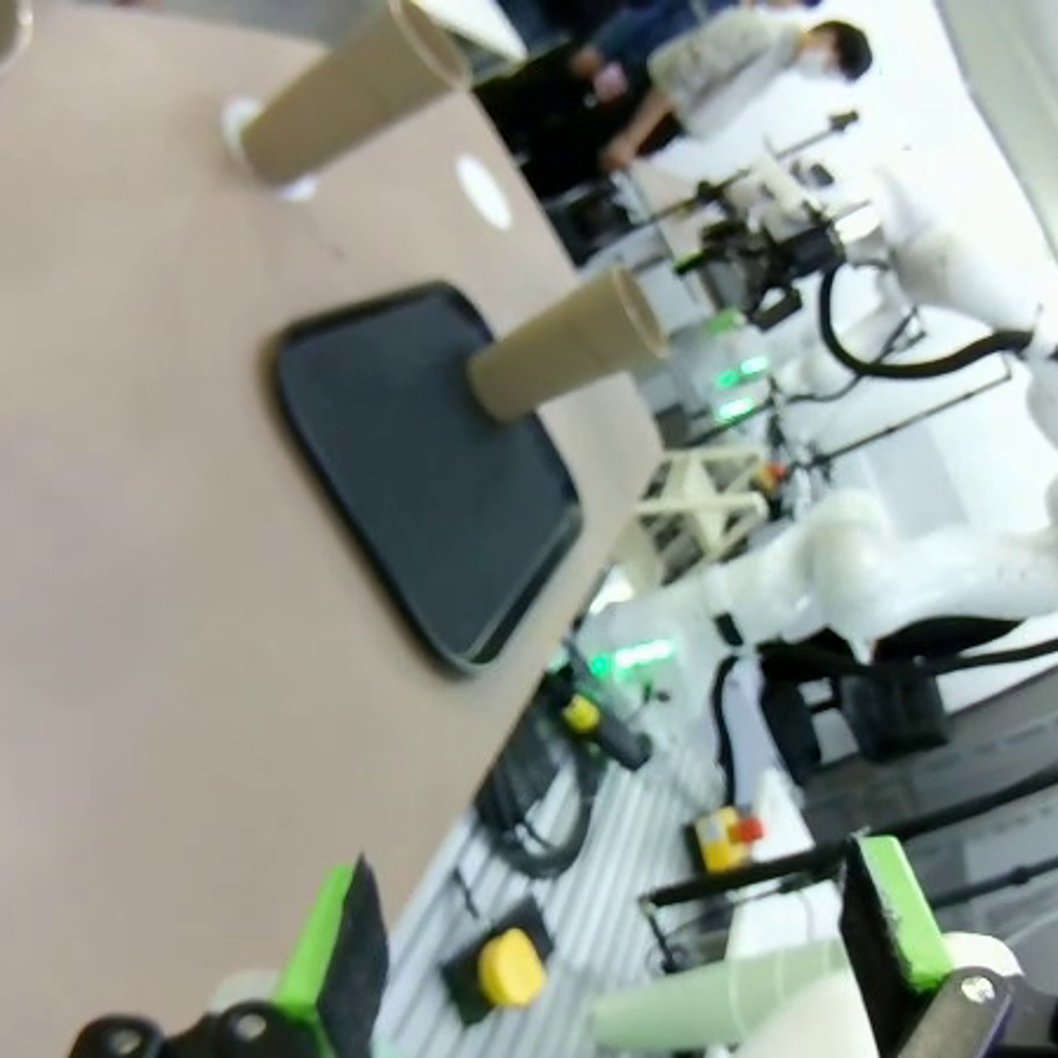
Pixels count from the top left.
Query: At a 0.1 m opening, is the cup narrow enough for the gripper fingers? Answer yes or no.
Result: yes
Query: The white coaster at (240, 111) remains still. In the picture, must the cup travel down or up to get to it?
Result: up
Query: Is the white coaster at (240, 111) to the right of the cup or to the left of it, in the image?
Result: left
